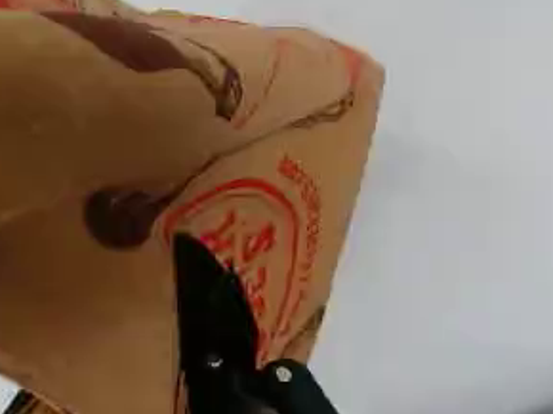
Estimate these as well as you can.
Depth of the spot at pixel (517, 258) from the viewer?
About 26.4 in.
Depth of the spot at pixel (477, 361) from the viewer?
About 27.6 in.
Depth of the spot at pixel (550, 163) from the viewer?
About 25.3 in.
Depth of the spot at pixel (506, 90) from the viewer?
About 24.3 in.
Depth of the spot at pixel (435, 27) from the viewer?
About 23.4 in.
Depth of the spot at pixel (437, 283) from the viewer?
About 26.5 in.
